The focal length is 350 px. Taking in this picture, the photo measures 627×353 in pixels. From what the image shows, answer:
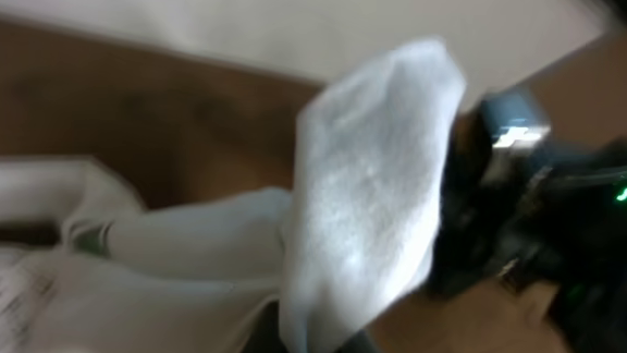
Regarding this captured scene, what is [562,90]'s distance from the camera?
853 millimetres

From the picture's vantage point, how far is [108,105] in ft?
1.46

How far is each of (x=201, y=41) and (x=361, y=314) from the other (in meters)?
0.55

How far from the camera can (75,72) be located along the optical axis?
435mm

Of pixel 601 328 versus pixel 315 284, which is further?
pixel 601 328

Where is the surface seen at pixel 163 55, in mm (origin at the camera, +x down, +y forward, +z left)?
(-181, 522, 223)

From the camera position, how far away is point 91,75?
44.7 centimetres

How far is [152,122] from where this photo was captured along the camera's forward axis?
471 millimetres

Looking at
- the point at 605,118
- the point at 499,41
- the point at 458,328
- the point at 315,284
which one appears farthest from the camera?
the point at 605,118

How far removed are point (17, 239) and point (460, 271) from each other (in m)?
0.40

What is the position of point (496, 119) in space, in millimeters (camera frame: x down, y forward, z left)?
(-32, 196, -102)

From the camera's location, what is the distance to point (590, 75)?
80.9 cm

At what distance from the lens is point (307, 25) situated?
0.56 meters

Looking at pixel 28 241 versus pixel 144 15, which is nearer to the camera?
pixel 28 241

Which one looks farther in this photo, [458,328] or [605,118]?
[605,118]

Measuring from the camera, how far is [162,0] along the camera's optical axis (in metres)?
0.45

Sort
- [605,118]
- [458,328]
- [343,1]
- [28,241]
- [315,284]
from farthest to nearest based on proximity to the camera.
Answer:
[605,118] → [458,328] → [343,1] → [28,241] → [315,284]

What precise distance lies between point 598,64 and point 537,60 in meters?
0.12

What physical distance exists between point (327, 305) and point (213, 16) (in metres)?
0.51

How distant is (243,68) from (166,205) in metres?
0.28

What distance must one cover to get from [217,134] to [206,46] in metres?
0.14

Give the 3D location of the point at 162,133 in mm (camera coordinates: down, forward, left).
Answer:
(-58, 474, 204)

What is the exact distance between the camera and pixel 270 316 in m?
0.07
